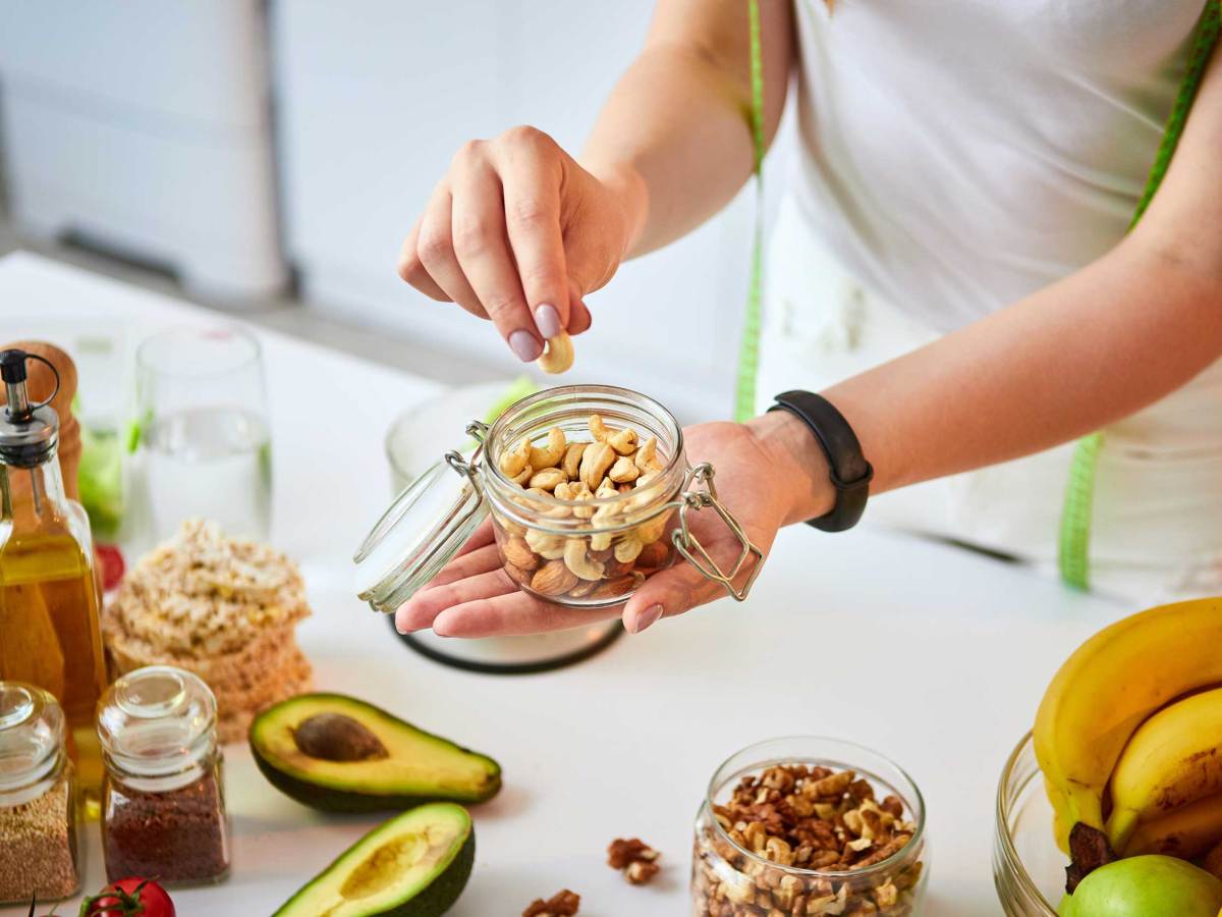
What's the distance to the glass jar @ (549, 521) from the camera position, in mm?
approximately 798 millimeters
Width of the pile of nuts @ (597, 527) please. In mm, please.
approximately 73 millimeters
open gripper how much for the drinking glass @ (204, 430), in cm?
approximately 7.3 centimeters
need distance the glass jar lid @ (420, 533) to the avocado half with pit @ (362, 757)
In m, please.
approximately 0.159 meters
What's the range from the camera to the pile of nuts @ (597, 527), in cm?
approximately 79.4 centimeters
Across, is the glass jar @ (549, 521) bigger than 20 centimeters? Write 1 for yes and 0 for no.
0
